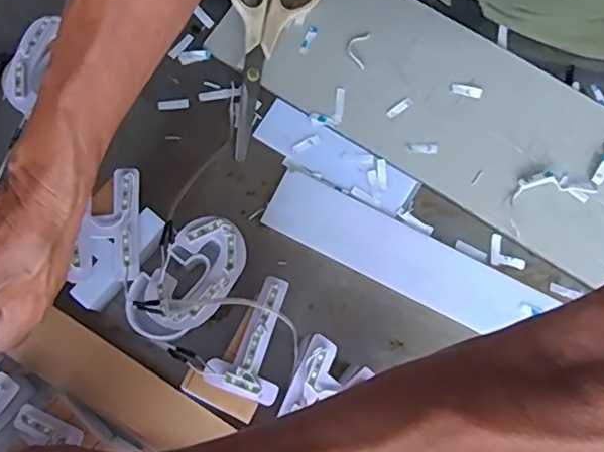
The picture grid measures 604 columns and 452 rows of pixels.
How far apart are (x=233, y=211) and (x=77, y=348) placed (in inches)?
6.21

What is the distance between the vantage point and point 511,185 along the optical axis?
495mm

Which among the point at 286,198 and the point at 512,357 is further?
the point at 286,198

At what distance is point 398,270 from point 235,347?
0.147 metres

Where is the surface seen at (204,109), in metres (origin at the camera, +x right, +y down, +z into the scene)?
(-0.083, -0.097, 0.488)

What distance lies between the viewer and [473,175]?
494mm

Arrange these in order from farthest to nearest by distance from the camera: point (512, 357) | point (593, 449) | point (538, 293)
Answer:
point (538, 293), point (512, 357), point (593, 449)

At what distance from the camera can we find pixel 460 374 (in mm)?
265

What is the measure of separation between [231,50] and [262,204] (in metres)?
0.133

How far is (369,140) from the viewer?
492 millimetres

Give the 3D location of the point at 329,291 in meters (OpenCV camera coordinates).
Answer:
(0.019, 0.051, 0.472)

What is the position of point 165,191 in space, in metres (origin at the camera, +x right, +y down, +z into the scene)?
(-0.111, -0.028, 0.473)

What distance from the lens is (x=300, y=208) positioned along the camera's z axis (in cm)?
47.3

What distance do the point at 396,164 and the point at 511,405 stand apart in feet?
0.898

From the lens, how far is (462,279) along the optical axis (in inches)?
18.92

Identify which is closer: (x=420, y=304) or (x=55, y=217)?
(x=55, y=217)

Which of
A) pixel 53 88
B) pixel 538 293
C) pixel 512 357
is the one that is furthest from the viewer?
pixel 538 293

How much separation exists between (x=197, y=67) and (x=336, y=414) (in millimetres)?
317

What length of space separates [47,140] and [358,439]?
22.7cm

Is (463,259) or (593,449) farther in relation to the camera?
(463,259)

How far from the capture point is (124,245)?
410 millimetres

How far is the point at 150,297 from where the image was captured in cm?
40.7

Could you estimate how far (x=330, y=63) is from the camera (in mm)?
502
